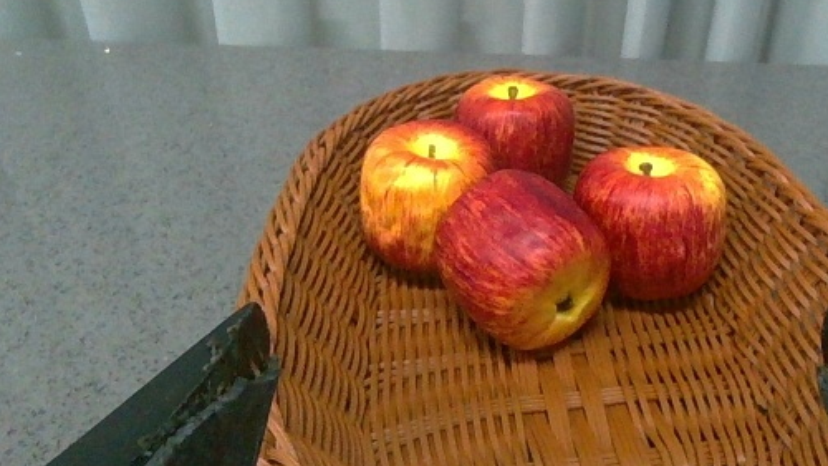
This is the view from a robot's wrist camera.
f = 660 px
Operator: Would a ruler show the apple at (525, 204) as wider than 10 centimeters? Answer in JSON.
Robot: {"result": false}
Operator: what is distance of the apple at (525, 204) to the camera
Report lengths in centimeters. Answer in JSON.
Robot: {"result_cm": 27}
